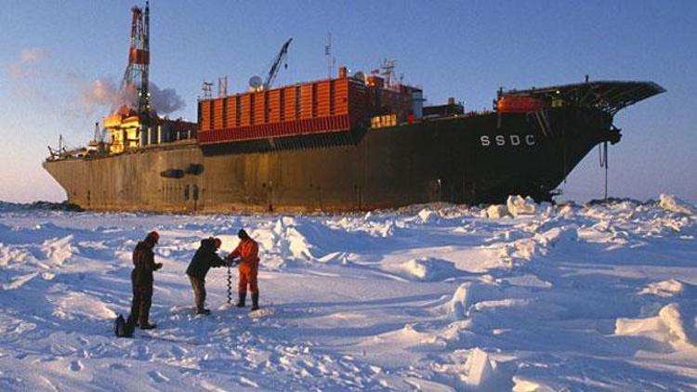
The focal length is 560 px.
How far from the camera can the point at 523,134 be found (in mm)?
24172

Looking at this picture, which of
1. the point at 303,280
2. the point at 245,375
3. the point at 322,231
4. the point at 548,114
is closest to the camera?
the point at 245,375

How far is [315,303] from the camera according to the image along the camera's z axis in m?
8.29

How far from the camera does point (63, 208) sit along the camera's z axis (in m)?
47.9

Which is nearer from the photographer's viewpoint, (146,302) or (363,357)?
(363,357)

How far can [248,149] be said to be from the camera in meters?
32.4

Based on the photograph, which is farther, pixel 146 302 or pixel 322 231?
pixel 322 231

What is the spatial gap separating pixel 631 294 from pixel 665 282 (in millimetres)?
752

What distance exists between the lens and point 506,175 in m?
24.7

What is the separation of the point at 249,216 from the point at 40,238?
11679mm

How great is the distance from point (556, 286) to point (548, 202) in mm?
16239

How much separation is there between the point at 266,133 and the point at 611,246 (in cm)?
2180

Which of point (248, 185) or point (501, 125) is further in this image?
point (248, 185)

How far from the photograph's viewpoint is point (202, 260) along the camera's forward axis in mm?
8039

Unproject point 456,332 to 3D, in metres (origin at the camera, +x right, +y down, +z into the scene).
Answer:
(1.19, 1.50, 6.15)

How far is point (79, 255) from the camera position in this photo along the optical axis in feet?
42.7

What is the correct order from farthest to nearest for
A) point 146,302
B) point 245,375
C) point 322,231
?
point 322,231, point 146,302, point 245,375

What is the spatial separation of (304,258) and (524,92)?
16863 millimetres

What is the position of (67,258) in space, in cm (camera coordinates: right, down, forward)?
(-637, 142, 1262)

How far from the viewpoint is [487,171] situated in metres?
24.8

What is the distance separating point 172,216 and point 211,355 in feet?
86.3

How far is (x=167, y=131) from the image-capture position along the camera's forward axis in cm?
4288

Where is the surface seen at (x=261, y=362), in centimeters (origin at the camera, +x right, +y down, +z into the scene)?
(-85, 162, 542)
